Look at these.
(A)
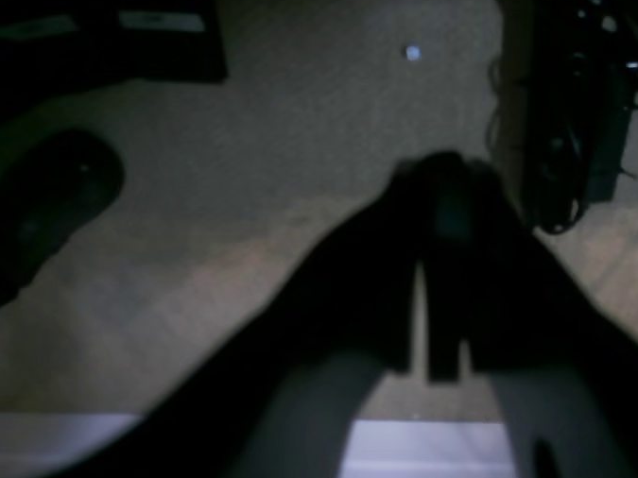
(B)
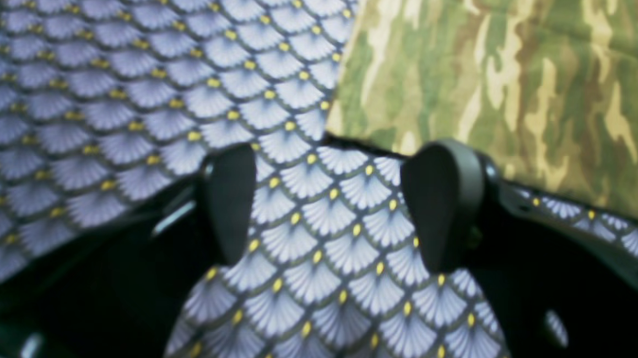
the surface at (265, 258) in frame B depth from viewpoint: 17.9 centimeters
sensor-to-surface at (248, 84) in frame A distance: 69.3 centimeters
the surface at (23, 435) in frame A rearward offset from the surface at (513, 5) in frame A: 70.4 centimeters
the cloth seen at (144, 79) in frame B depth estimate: 21.2 centimeters
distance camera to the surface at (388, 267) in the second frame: 17.8 centimeters
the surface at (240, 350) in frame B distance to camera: 16.4 centimeters
